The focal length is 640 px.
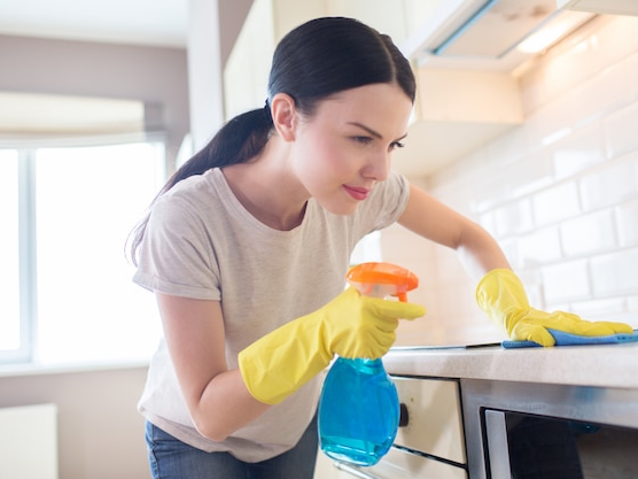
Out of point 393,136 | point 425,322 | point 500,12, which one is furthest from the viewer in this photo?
point 425,322

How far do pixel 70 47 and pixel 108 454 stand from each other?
7.48 ft

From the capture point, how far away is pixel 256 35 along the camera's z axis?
2.06 metres

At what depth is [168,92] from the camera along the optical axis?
3.85 meters

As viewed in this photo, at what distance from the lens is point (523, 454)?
2.34ft

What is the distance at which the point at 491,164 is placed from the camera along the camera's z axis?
66.6 inches

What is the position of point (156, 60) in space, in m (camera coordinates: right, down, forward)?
(-0.97, -1.07, 3.86)

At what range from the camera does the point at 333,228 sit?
1137 mm

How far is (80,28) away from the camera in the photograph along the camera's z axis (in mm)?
3667

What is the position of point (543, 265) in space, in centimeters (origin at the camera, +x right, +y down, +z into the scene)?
(52, 6, 149)

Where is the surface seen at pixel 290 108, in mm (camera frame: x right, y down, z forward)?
(-42, -196, 964)

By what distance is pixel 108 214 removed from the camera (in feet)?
12.3

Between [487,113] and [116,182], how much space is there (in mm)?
2772

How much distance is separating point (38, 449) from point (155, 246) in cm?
265

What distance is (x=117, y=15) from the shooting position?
3.56 m

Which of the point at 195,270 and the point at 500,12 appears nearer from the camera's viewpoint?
the point at 195,270

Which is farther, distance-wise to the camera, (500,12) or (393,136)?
(500,12)

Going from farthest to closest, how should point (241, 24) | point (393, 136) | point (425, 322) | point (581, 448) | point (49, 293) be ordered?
point (49, 293)
point (241, 24)
point (425, 322)
point (393, 136)
point (581, 448)

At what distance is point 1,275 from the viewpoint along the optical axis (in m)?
3.59

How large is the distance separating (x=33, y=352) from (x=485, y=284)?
10.4 feet

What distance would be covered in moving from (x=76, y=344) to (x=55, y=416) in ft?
1.66

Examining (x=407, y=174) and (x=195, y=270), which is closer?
(x=195, y=270)

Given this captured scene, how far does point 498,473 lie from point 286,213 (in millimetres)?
530
